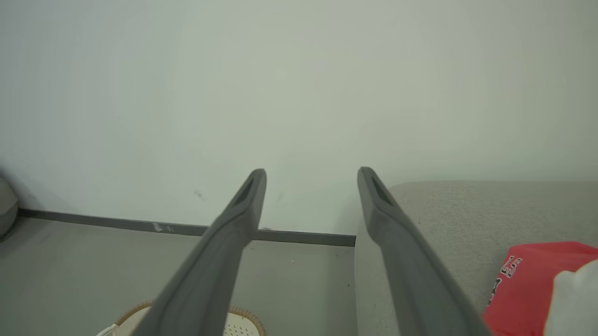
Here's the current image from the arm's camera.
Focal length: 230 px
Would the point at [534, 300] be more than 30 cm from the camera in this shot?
No
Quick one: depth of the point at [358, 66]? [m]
Around 0.441 m
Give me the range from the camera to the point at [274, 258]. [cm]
Around 69.7 cm
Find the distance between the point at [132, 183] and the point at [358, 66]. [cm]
Around 73.7 cm
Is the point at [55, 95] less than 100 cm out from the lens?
Yes
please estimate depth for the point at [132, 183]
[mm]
Around 711 mm
